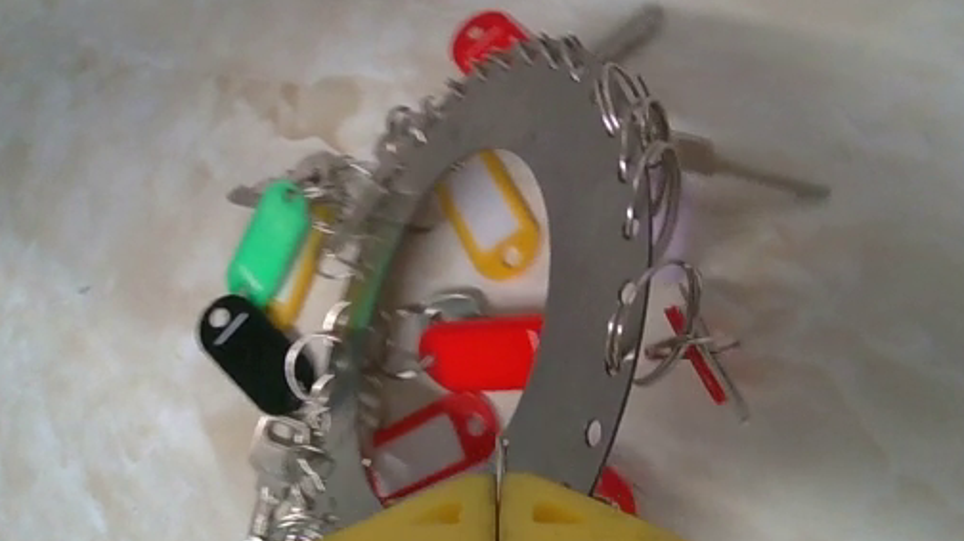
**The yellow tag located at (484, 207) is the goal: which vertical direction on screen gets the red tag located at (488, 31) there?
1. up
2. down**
2. down

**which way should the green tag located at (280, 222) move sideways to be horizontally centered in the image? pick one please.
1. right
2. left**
1. right

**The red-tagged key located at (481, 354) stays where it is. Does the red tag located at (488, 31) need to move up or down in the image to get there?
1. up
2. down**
2. down

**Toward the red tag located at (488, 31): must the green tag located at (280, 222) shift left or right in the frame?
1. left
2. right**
2. right

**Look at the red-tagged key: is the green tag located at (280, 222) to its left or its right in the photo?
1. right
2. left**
2. left

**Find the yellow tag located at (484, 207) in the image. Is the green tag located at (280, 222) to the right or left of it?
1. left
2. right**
1. left

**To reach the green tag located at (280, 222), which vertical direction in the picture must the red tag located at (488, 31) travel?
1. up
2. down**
2. down

